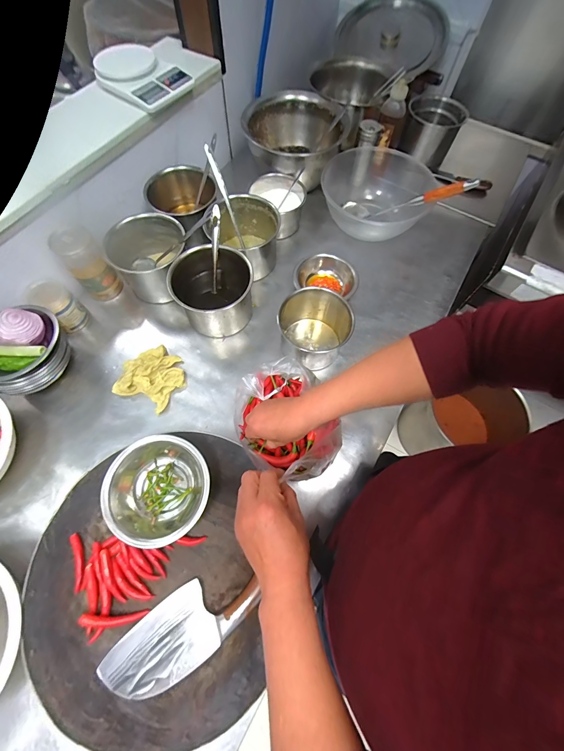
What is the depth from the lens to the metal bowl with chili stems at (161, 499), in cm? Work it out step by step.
Opposite edges: (155, 434), (154, 548)
Actual span across the view: about 18.4 cm
Apparent span = sqrt((155 - 154)^2 + (548 - 434)^2) = 114 px
Focal length: about 310 px
Distance = focal length * actual span / apparent span = 310 * 18.4 / 114 = 50.0 cm
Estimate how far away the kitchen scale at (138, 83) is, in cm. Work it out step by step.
Opposite edges: (99, 53), (180, 97)
Actual span across the view: about 22.1 cm
Apparent span = sqrt((180 - 99)^2 + (97 - 53)^2) = 92 px
Distance = focal length * actual span / apparent span = 310 * 22.1 / 92 = 74.5 cm
